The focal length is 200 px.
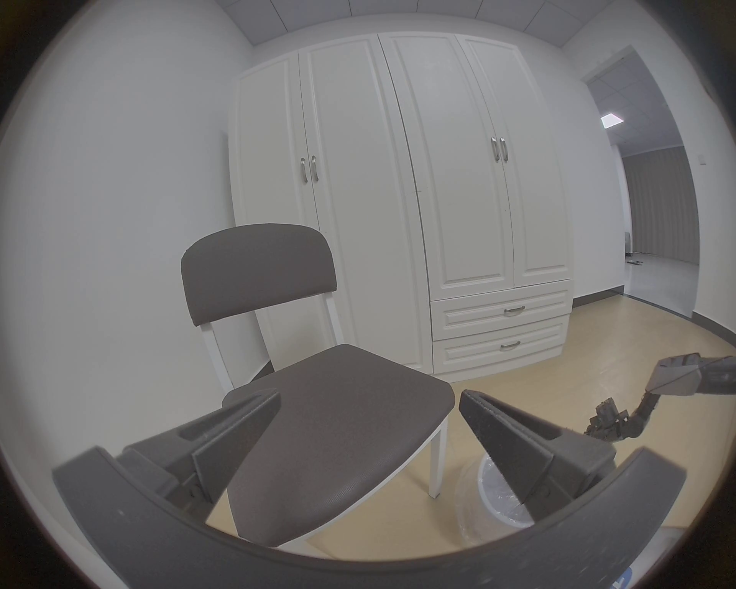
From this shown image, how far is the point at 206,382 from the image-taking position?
2.267ft

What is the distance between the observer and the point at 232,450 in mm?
52

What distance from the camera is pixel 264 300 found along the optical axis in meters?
0.440

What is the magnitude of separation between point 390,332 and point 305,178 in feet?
2.392

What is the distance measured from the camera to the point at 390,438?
0.239 m

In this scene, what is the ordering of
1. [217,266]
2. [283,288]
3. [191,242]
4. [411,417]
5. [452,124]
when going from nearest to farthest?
[411,417], [217,266], [283,288], [452,124], [191,242]

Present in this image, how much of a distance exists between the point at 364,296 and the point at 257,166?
2.432 ft

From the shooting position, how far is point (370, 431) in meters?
0.257

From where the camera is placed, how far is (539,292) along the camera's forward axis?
742 mm

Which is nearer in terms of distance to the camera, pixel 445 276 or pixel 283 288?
pixel 283 288

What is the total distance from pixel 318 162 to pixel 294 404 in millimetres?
819

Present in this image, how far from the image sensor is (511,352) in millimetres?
826

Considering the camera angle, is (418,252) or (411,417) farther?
(418,252)

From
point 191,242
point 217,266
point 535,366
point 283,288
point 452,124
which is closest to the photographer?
point 217,266

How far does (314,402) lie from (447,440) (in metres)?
0.578

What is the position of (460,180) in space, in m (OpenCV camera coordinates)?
(0.371, -0.450, 0.673)

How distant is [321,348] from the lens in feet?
2.892

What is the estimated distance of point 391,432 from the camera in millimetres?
251

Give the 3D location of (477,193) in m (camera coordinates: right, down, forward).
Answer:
(0.442, -0.406, 0.680)

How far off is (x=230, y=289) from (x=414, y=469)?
2.448ft

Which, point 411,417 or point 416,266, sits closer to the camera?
point 411,417

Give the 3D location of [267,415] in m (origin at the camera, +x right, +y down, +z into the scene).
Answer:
(-0.045, 0.055, 0.076)

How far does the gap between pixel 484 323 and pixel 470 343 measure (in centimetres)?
11.0
